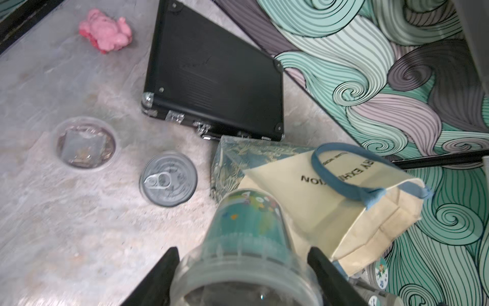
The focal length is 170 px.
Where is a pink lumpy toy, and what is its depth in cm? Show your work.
Location: (105, 33)
Edges: (94, 46), (116, 19)
Size in the image = √((116 - 94)² + (46 - 19)²) = 35 px
Real size ≈ 5.3 cm
Distance = focal length × real size / size in the image = 170 × 5.3 / 35 = 25.7 cm
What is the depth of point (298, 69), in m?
0.574
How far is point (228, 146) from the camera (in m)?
0.313
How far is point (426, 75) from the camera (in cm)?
47.6
